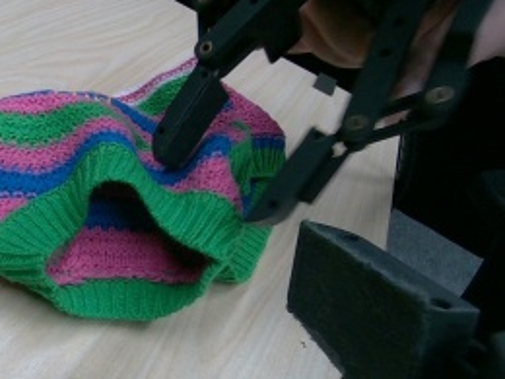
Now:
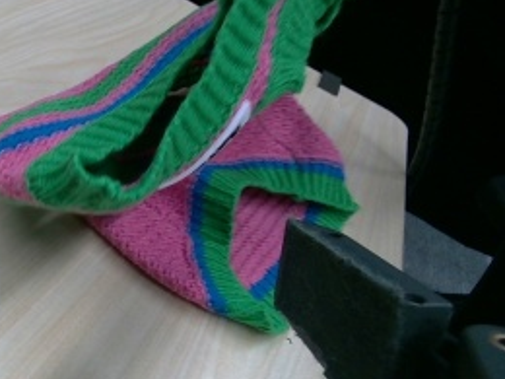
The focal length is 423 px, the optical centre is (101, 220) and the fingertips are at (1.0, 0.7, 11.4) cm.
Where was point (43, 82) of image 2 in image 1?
[50, 77]
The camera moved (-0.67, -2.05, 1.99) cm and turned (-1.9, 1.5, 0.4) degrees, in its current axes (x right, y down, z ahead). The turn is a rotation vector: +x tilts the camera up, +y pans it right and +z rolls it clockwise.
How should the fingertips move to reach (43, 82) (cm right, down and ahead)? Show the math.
Match in image 1: (50, 77)
Lens distortion: small
With the camera's turn undone = (50, 77) rotated by (1.9, -1.5, -0.4) degrees = (37, 61)
Shift in y = 61 - 82 = -21 px
Pixels from centre = 61 - 220 = -159 px
Depth = (focal length * move down - pixels from centre * move ahead) / shift = (423 * (-2.05) - (-159) * 1.99) / (-21) = (-867.15 - (-316.41)) / (-21) = -550.74 / (-21) = 26.2 cm
Right of the camera = (x - centre x) * depth / focal length = (43 - 101) * 26.2 / 423 = -3.6 cm
Down from the camera = (y - centre y) * depth / focal length = (82 - 220) * 26.2 / 423 = -8.5 cm
Offset = (right, down, depth) - fingertips = (-3.6, -8.5, 26.2) - (1.0, 0.7, 11.4) = (-4.6, -9.2, 14.8) cm
Would the fingertips close on that exact spot? no
